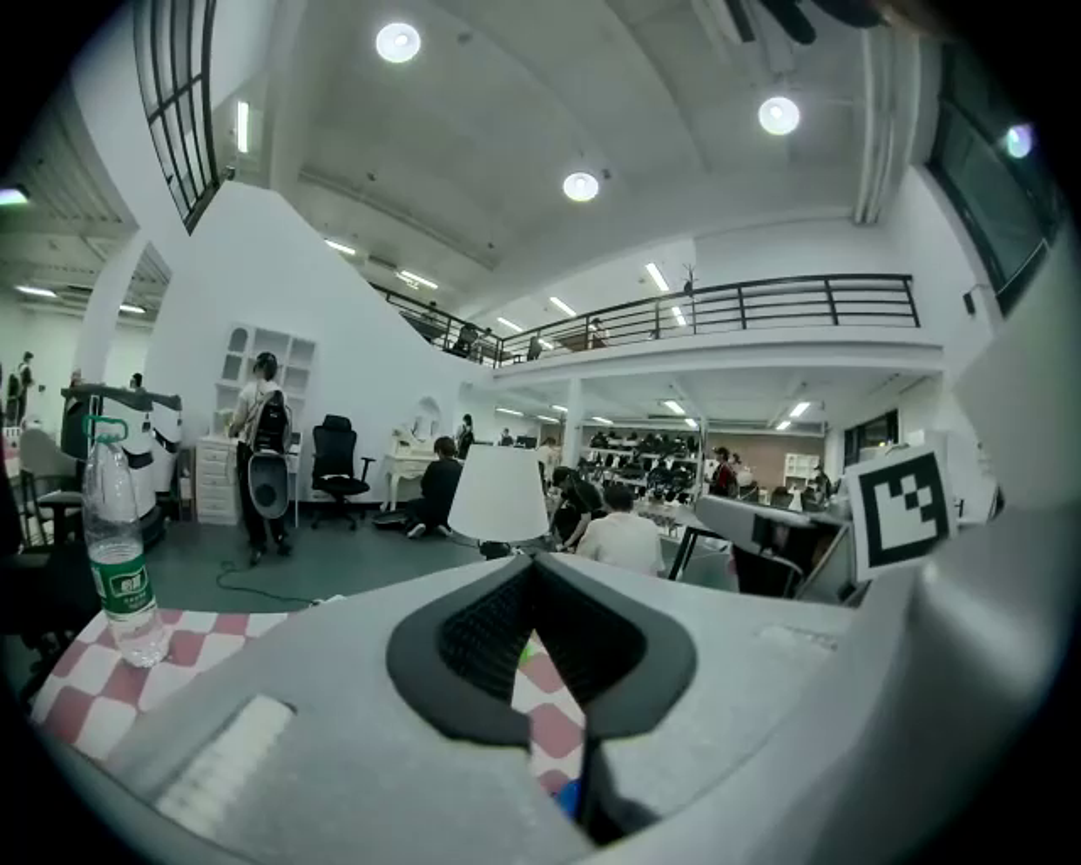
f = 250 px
<question>0.41 metres wide hole, the white lamp at (500, 497) pass or not
Return JSON.</question>
<answer>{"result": true}</answer>
